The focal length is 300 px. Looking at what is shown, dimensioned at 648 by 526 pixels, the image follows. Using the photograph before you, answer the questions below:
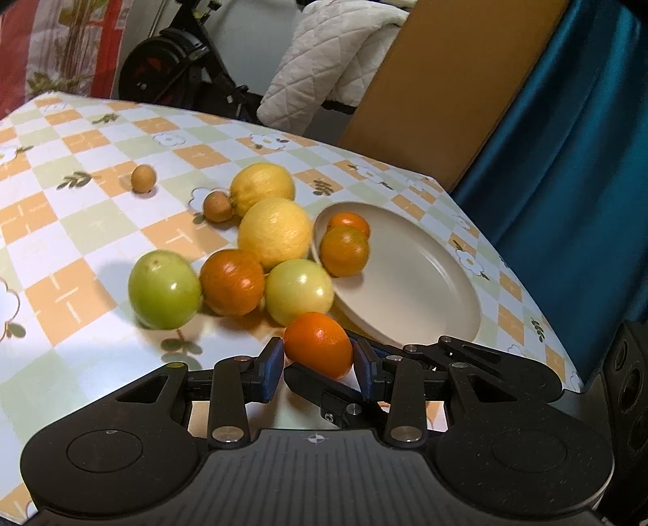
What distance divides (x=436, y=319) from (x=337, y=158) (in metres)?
0.329

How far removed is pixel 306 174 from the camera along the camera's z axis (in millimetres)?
396

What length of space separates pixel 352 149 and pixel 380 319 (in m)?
0.580

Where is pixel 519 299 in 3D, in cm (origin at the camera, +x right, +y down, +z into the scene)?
(33.2, 4.1, 41.6)

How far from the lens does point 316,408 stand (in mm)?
179

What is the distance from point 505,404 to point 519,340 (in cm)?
35.2

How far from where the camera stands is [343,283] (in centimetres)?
26.5

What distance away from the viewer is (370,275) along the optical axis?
0.945 ft

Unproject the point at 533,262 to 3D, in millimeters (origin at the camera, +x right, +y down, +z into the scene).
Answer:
(455, -25, 520)

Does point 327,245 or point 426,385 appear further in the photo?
point 327,245

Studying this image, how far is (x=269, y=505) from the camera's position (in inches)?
1.62

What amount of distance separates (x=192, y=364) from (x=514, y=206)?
70.6 cm

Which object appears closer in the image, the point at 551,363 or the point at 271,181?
the point at 271,181

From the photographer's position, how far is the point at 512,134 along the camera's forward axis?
0.551 meters

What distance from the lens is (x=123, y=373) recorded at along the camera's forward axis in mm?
140

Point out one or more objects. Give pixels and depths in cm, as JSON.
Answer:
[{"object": "pale green fruit", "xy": [299, 291], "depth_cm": 19.2}, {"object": "desk", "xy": [101, 227], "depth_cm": 19.9}, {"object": "green apple", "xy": [164, 293], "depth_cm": 14.9}, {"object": "small mandarin", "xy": [319, 344], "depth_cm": 14.6}, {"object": "beige plate", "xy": [425, 283], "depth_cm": 31.4}]

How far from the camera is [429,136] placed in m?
0.640

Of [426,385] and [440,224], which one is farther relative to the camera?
[440,224]
